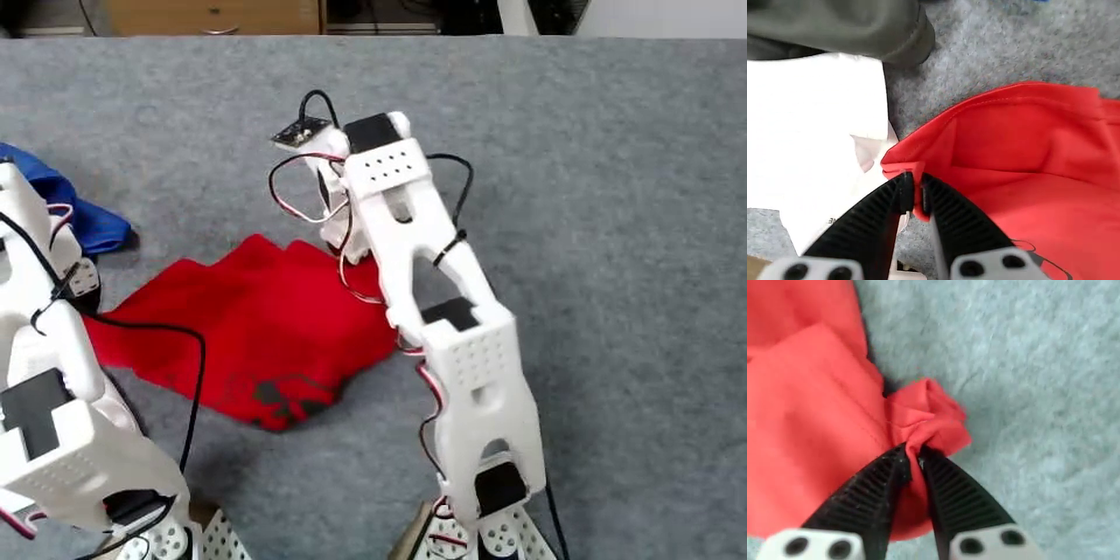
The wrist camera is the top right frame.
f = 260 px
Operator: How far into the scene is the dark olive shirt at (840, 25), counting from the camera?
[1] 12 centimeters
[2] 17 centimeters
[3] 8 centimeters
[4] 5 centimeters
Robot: [1] 12 centimeters
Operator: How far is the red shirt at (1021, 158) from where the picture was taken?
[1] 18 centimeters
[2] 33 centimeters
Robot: [1] 18 centimeters
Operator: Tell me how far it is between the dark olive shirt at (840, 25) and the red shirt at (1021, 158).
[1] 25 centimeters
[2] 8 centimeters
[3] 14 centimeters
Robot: [3] 14 centimeters
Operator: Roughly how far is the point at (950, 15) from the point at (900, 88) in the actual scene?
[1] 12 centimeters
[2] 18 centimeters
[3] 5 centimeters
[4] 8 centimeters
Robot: [3] 5 centimeters
